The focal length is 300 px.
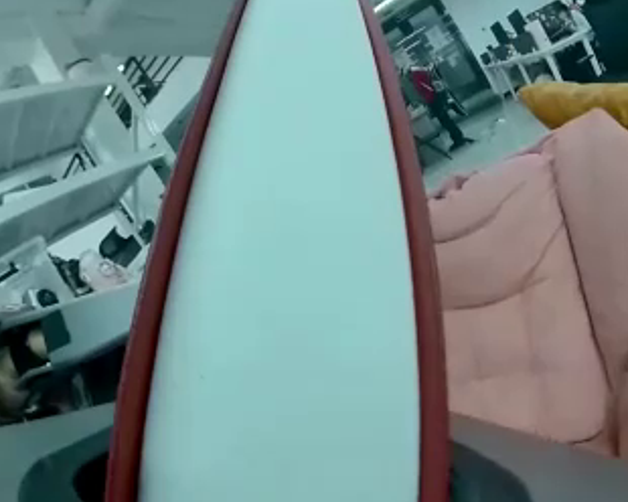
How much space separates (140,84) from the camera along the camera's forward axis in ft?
12.941

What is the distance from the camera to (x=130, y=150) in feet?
5.022

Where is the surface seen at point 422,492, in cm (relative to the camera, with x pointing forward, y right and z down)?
(5.6, 2.5, 5.2)

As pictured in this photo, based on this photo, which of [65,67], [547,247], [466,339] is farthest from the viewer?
[65,67]

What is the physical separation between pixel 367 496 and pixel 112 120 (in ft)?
6.590

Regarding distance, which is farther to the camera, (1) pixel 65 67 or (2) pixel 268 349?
(1) pixel 65 67

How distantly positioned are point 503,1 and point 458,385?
6.229 metres

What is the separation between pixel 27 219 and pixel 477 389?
1.346m

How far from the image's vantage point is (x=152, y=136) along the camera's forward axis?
1.207 metres

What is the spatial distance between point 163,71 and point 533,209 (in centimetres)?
490.0

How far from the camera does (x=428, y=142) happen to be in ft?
13.602

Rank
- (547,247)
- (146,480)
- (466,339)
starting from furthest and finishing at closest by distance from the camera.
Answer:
(466,339)
(547,247)
(146,480)

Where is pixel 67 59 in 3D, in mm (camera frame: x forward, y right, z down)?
(1290, -1460, -1166)

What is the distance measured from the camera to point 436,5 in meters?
4.237

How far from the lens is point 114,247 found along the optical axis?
6.975 feet

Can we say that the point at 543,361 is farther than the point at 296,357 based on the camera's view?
Yes

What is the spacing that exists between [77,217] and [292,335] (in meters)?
1.619

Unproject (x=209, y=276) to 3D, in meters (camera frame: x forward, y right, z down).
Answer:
(0.066, -0.023, 0.006)

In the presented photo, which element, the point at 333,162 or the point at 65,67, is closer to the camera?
the point at 333,162

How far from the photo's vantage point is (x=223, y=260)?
6.8 cm

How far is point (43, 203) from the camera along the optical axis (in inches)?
29.95

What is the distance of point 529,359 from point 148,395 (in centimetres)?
63.1

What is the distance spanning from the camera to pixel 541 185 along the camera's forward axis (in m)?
0.465
